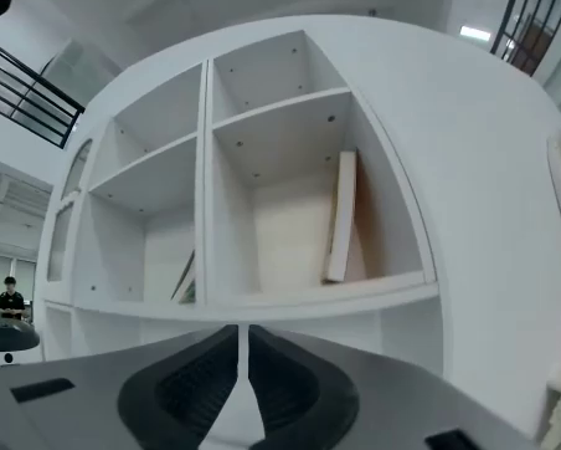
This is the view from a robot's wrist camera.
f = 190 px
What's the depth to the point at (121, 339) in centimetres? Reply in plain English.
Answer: The point at (121, 339) sits 36.9 cm from the camera.
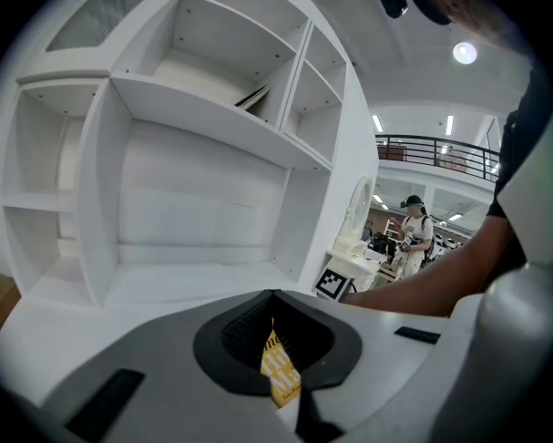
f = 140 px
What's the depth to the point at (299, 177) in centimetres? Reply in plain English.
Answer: The point at (299, 177) sits 64.4 cm from the camera.
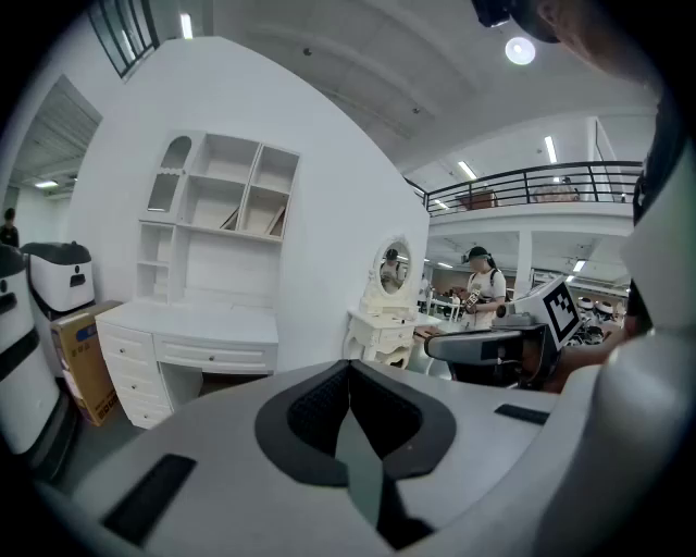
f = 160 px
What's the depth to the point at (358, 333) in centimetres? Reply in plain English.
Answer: The point at (358, 333) sits 144.7 cm from the camera.
